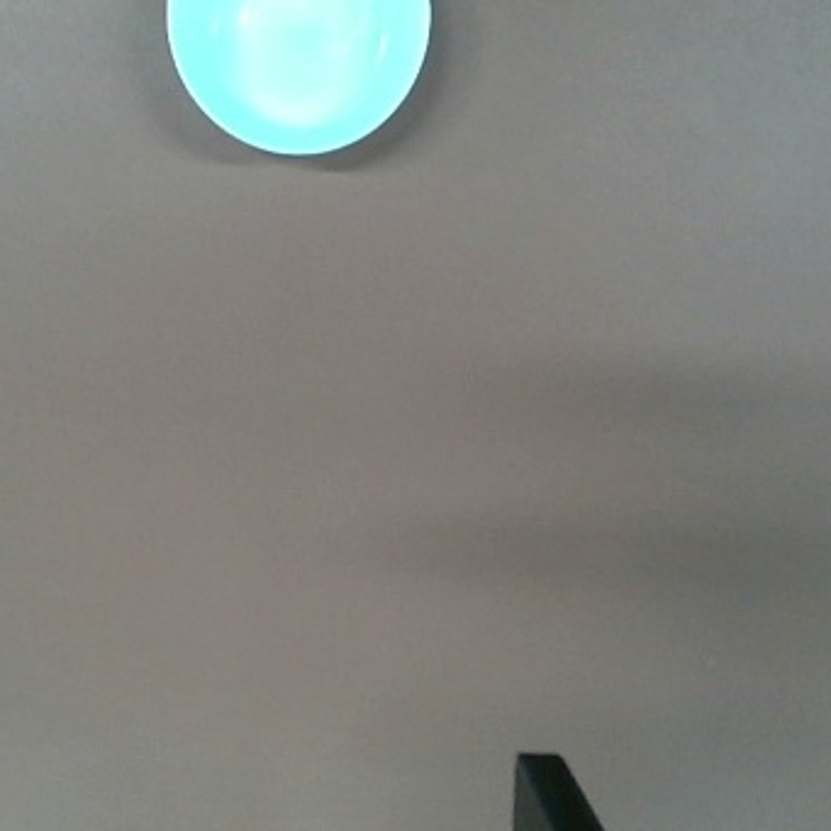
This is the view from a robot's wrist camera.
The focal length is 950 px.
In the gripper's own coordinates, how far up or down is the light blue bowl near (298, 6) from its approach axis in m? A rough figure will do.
up by 0.23 meters
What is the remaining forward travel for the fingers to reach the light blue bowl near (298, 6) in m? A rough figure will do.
0.33 meters
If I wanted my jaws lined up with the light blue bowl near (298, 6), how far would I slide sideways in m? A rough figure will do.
right by 0.01 meters
